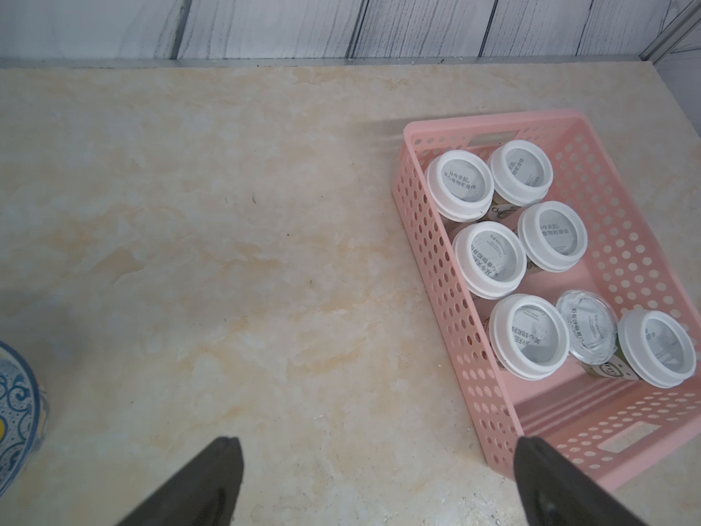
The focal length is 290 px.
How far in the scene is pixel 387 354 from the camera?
0.293 m

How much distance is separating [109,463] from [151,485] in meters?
0.035

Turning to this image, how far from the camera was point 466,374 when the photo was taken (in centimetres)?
27.7

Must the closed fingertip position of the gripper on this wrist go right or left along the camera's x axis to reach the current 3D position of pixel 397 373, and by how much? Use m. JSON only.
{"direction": "right", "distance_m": 0.042}

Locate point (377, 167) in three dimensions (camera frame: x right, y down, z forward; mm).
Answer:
(35, -111, 372)

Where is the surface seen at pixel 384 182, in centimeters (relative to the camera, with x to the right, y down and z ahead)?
(4.3, -9.2, 36.5)

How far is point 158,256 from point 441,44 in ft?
1.608

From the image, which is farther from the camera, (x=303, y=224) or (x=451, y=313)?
(x=303, y=224)

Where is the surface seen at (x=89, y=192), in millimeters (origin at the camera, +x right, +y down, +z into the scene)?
(-250, -63, 302)

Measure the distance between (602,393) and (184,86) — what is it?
1.923ft

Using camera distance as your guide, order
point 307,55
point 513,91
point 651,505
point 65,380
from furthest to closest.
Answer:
point 513,91 > point 307,55 > point 651,505 > point 65,380

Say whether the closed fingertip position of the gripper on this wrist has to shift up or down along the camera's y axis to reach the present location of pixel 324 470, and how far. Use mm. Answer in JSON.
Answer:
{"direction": "down", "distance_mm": 115}

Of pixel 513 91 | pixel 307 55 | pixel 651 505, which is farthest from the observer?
pixel 513 91

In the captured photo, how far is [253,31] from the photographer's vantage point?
0.390 meters

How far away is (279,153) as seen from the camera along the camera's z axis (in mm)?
354

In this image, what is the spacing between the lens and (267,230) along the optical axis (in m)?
0.318

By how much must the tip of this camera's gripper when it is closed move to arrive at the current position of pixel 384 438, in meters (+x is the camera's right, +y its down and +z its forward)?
(0.026, 0.099, 0.173)

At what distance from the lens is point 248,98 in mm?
374

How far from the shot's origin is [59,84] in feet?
1.103

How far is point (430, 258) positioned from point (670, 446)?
0.249 m

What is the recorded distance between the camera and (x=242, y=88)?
0.378 metres

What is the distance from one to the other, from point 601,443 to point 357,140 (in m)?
0.395

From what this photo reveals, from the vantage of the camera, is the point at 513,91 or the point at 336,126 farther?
the point at 513,91

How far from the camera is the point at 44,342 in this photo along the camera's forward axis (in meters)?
0.253

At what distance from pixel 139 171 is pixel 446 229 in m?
0.327

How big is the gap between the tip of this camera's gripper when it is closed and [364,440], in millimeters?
197

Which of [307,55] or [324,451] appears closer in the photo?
[324,451]
